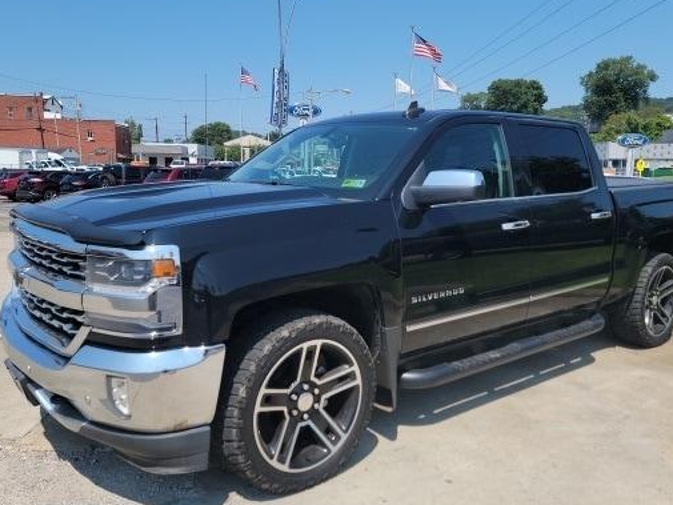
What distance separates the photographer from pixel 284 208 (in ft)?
10.7

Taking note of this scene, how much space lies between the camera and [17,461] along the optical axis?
143 inches

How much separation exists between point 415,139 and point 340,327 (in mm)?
1252

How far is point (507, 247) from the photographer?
4.11m

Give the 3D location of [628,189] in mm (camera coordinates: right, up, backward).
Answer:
(2339, 503, -5277)

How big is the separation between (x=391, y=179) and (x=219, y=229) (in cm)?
113

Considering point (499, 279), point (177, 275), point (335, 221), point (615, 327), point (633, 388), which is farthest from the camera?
point (615, 327)

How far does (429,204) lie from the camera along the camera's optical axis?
3.60 metres

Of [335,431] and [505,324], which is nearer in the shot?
[335,431]

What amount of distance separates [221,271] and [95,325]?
1.98 ft

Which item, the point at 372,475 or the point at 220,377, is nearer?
the point at 220,377

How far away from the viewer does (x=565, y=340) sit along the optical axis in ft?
15.2

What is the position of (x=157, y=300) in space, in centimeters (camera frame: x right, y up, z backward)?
(-74, -20, -274)

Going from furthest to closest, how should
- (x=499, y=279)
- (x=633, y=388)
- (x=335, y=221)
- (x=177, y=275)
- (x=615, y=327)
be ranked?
(x=615, y=327) → (x=633, y=388) → (x=499, y=279) → (x=335, y=221) → (x=177, y=275)

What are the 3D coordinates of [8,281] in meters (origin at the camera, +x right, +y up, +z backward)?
(-4.32, -0.39, -8.71)

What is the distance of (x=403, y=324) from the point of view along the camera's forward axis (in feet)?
11.9

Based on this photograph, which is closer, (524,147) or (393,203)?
(393,203)

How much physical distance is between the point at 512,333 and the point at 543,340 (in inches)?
8.8

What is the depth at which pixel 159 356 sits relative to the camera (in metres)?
2.76

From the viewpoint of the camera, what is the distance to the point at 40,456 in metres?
3.69

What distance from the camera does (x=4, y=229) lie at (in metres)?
16.4

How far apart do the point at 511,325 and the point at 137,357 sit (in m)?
2.56

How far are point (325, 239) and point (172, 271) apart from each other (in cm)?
81
